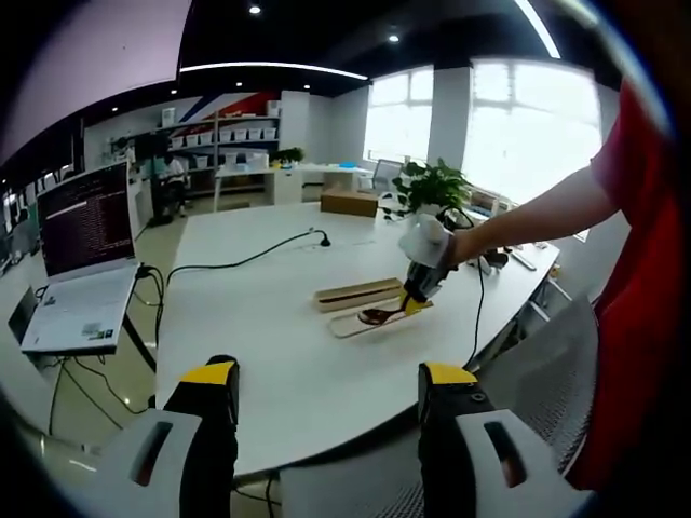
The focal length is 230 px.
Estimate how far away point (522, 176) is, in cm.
182.7
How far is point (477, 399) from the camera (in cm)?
6.6
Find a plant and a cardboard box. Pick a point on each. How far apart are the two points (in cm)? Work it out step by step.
Plant: pixel (439, 183), depth: about 105.5 cm
Cardboard box: pixel (339, 202), depth: about 118.5 cm
Difference across the image: about 52.9 cm
Depth difference = 118.5 - 105.5 = 13.0 cm
Straight-line distance = sqrt(difference across the image^2 + depth difference^2) = sqrt(52.9^2 + 13.0^2) = 54.5 cm
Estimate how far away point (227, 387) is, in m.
0.078
